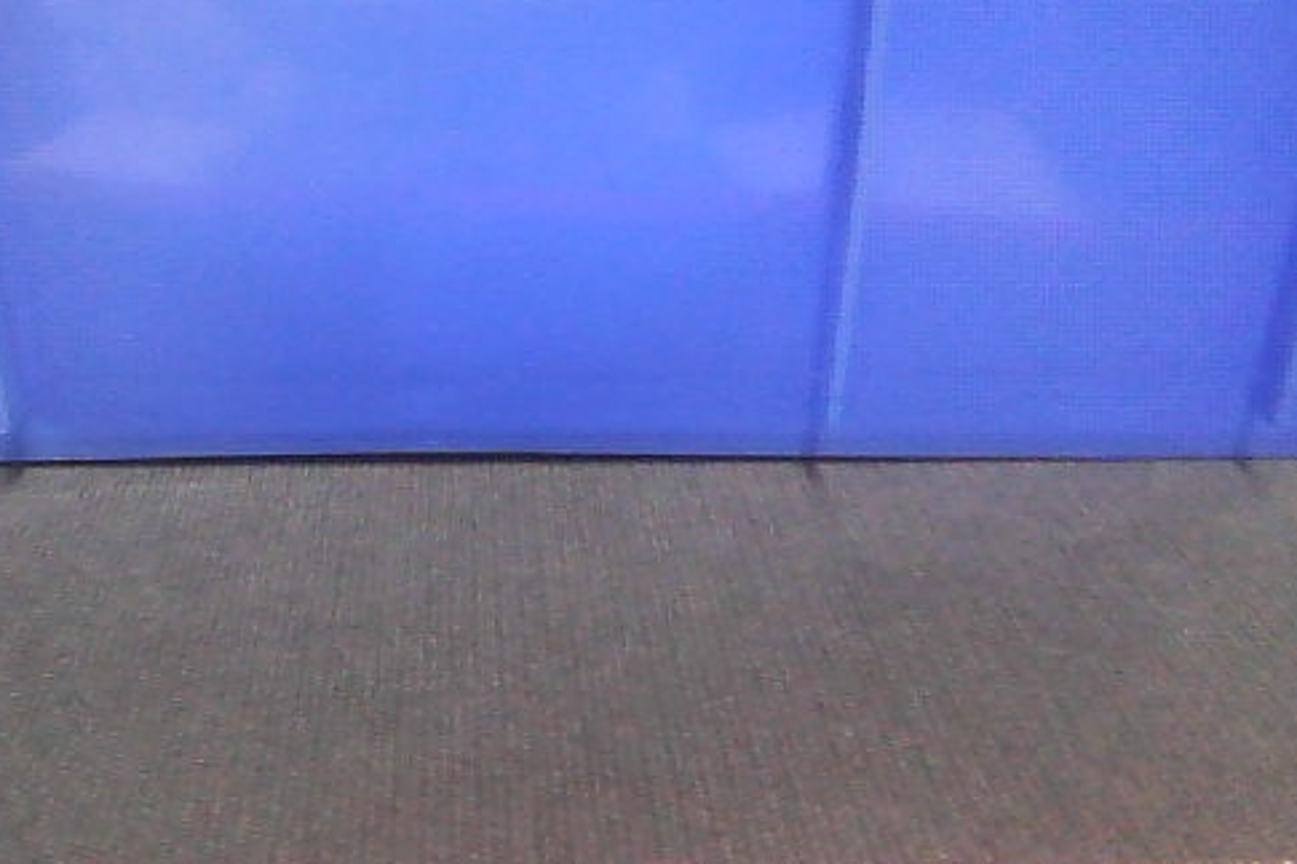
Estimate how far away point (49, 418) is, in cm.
31.8
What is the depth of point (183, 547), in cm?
29.7
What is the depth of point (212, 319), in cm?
30.2
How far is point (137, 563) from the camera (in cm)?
29.4
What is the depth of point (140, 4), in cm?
27.2
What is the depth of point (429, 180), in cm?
28.5
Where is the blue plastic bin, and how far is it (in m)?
(685, 60), 0.274 m
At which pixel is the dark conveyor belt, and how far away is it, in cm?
(60, 664), 26.3 cm
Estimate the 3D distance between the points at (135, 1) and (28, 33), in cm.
2.5
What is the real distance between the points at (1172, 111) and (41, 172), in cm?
24.5
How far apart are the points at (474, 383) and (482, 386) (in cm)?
0.2
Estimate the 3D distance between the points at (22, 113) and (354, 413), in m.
0.102
